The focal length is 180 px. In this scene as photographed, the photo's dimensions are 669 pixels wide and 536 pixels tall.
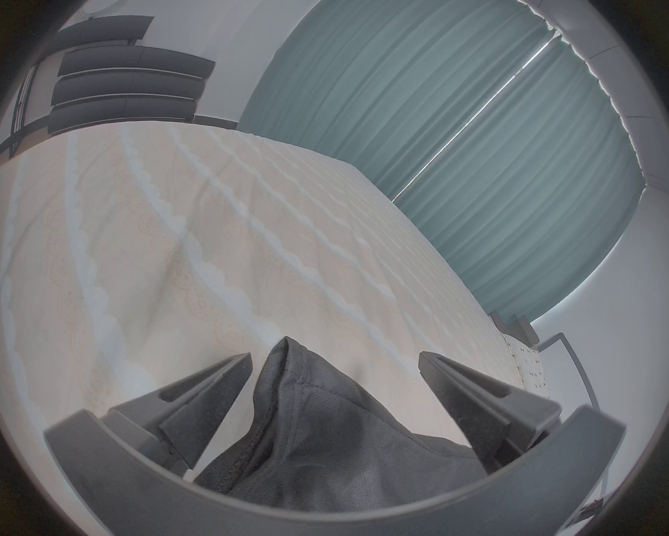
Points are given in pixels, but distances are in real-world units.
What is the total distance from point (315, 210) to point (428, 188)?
1170 mm

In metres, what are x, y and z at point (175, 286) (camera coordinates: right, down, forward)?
(-0.098, 0.011, 0.089)

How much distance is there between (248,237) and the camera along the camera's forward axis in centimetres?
15.4

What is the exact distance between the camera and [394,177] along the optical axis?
3.810 ft

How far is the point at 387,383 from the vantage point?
0.466ft

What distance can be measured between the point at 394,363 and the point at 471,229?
4.477 feet

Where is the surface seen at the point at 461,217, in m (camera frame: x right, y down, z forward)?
(0.903, -0.358, 1.088)

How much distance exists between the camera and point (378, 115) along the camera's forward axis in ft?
3.33

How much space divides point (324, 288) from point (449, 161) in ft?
4.36

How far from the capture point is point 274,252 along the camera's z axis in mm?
163

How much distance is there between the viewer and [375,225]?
41.8cm

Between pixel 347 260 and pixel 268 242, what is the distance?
10.5 centimetres

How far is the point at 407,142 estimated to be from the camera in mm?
1027

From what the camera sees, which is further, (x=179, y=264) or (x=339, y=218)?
(x=339, y=218)

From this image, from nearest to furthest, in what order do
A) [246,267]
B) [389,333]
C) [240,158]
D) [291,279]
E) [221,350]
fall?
[221,350]
[246,267]
[291,279]
[389,333]
[240,158]

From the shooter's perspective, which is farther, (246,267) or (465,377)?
(246,267)

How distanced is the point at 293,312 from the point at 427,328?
225mm

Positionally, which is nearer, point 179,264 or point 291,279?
point 179,264

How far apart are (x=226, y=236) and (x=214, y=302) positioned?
64 mm

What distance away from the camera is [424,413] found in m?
0.14

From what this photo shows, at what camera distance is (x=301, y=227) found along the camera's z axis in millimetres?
217

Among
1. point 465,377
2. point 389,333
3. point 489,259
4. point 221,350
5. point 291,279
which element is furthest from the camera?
point 489,259

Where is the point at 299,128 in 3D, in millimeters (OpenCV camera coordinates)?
(-291, -1170, 1264)
